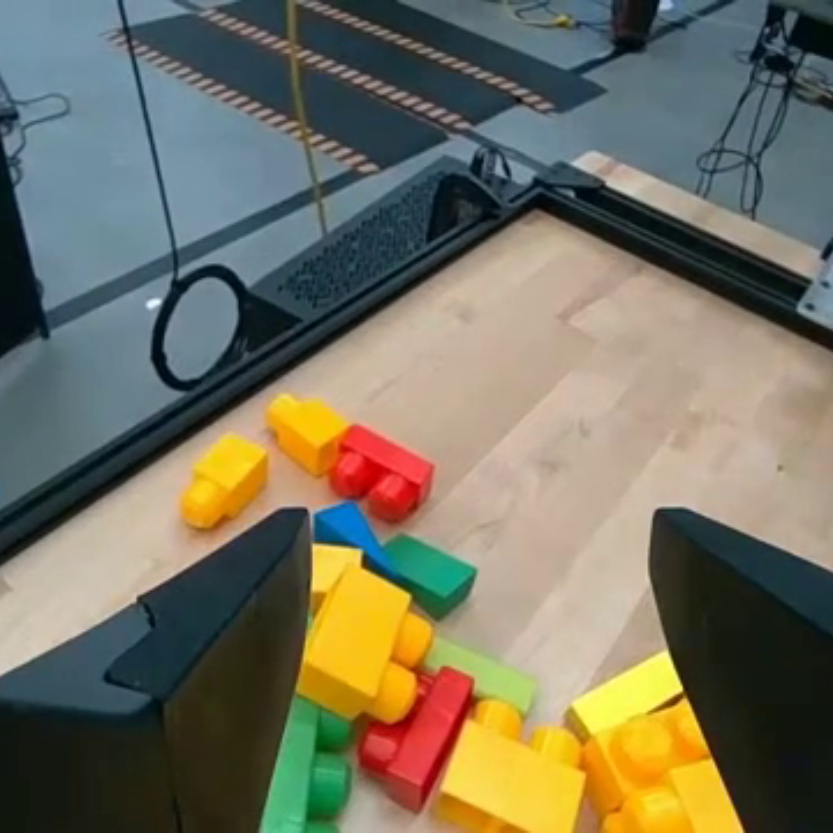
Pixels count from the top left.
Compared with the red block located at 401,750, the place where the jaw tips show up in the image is higher.
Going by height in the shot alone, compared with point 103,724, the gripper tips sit higher.
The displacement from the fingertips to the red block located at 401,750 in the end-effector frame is 15 mm to the left, 210 mm down and 183 mm forward.
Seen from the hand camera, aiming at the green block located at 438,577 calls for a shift down.
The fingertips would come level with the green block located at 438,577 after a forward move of 287 mm.
